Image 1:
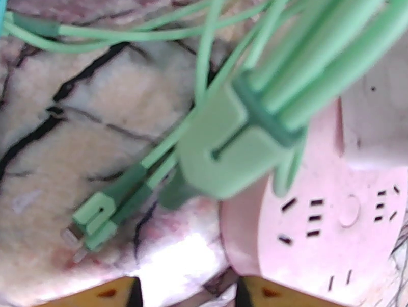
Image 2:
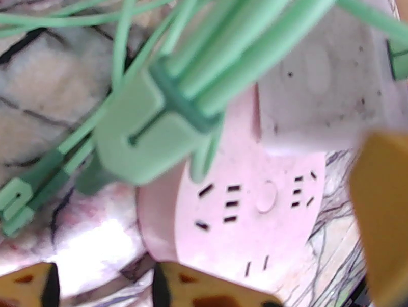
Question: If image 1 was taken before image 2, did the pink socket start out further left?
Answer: No

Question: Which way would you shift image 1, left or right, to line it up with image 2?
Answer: Left

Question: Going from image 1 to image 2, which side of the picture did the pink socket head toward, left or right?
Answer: Left

